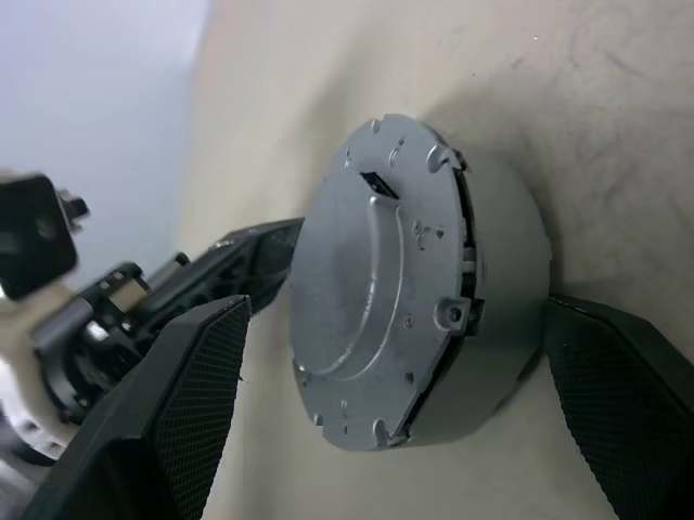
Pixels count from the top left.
Kindly provide the distance between the motor housing at (x=493, y=315) and the surface at (x=602, y=116). No need to be exact. Write numbers in words. Six centimetres
Of the two, the surface at (x=562, y=75) and the motor housing at (x=493, y=315), which one is farther back? The surface at (x=562, y=75)
is the surface at (x=365, y=371) more distant from the lens than the surface at (x=196, y=322) Yes
Checking: how far is the surface at (x=602, y=116) from my camera right now? No need to be exact. Write numbers in words. Ten centimetres
please estimate depth for the surface at (x=635, y=291)
No need to be exact. Write numbers in words. Nine centimetres
What's the z-distance of the surface at (x=200, y=430) from the camera? No need to be exact. Write numbers in words. Seven centimetres
